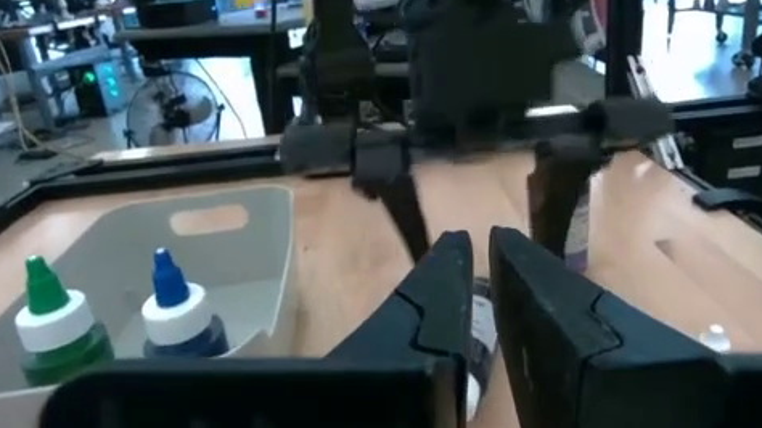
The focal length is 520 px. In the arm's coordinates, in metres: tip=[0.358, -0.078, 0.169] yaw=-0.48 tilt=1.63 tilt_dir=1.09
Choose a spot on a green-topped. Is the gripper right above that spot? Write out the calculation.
Green-topped: pixel (53, 314)
Where the gripper would land: below the image
Offset right in the image ≈ -0.180 m
Offset up in the image ≈ 0.098 m
Image right, in the arm's axes = (cos(yaw), sin(yaw)) = (cos(-0.48), sin(-0.48)) = (0.887, -0.462)
Image up, in the arm's axes = (-sin(yaw), cos(yaw)) = (0.462, 0.887)
Move = offset right × image right + offset up × image up = -0.180 × (0.887, -0.462) + 0.098 × (0.462, 0.887) = (-0.114, 0.170) m
Target = tip + move = (0.358, -0.078) + (-0.114, 0.170) = (0.244, 0.092) m
Distance to move = √((-0.114)² + 0.170²) = 0.205 m
Lined up (within 0.02 m)? 0.205 ≥ 0.02, so no
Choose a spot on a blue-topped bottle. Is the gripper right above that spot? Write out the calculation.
Blue-topped bottle: pixel (172, 306)
Where the gripper would land: below the image
Offset right in the image ≈ -0.126 m
Offset up in the image ≈ 0.099 m
Image right, in the arm's axes = (cos(yaw), sin(yaw)) = (cos(-0.48), sin(-0.48)) = (0.887, -0.462)
Image up, in the arm's axes = (-sin(yaw), cos(yaw)) = (0.462, 0.887)
Move = offset right × image right + offset up × image up = -0.126 × (0.887, -0.462) + 0.099 × (0.462, 0.887) = (-0.066, 0.146) m
Target = tip + move = (0.358, -0.078) + (-0.066, 0.146) = (0.292, 0.068) m
Distance to move = √((-0.066)² + 0.146²) = 0.160 m
Lined up (within 0.02 m)? 0.160 ≥ 0.02, so no
